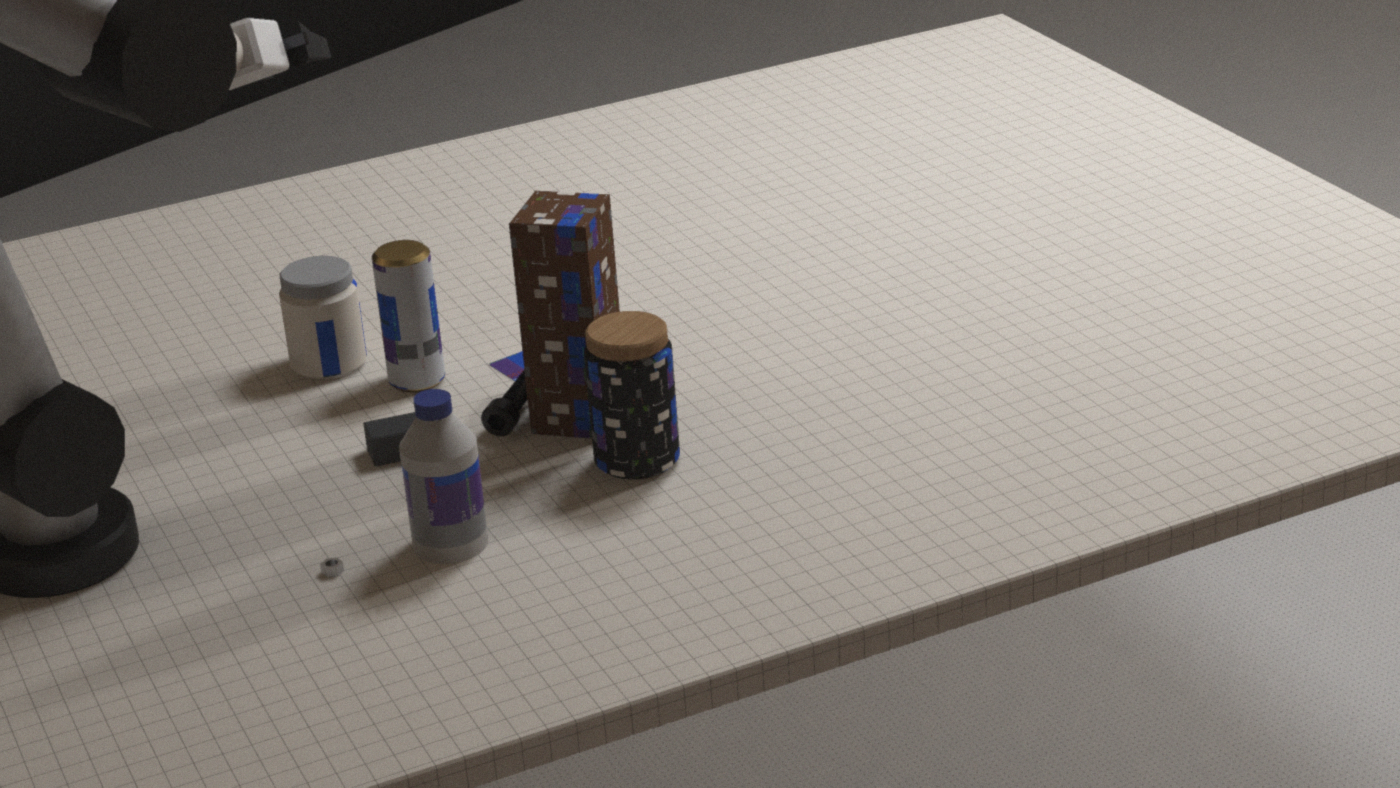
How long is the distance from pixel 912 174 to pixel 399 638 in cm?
97.1

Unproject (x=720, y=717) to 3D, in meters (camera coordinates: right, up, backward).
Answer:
(0.027, -0.424, -3.232)

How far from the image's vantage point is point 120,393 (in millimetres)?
2306

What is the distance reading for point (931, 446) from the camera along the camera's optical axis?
83.57 inches

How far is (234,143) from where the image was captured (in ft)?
16.896

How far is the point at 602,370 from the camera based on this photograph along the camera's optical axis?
2.055 m

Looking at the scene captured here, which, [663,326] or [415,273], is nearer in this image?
[663,326]

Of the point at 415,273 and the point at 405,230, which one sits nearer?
the point at 415,273

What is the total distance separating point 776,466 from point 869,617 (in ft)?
0.821

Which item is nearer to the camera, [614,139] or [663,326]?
[663,326]

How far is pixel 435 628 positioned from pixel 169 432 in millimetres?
443

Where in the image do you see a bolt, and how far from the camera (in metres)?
(505, 409), 2.171 metres

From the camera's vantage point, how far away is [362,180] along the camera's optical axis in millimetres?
2729

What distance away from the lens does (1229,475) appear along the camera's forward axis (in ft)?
6.721

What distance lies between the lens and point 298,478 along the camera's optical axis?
214.2 cm

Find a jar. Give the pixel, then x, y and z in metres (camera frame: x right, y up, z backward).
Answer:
[322, 317], at (-0.347, 0.070, -2.269)

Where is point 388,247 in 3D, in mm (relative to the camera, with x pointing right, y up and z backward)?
(-282, 133, -2235)

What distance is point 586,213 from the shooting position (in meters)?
2.098

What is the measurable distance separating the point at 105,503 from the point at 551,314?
1.333 feet
